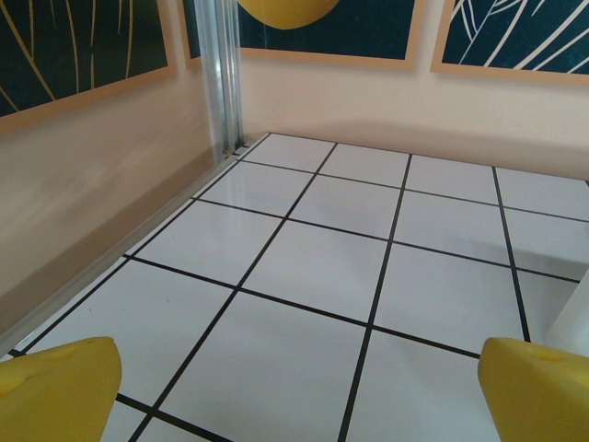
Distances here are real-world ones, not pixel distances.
Euclidean distance the spot at pixel (39, 224) to the spot at pixel (454, 18):
45.7 centimetres
further back: the spot at pixel (78, 328) or the spot at pixel (39, 224):
The spot at pixel (39, 224)
the spot at pixel (573, 240) depth (from camera):
32.6 centimetres
estimated depth of the spot at pixel (171, 363):
22.1 centimetres
distance between the spot at pixel (573, 240) and the spot at pixel (582, 226):
3.3 centimetres
depth reading for the spot at pixel (329, 23):
43.6 centimetres
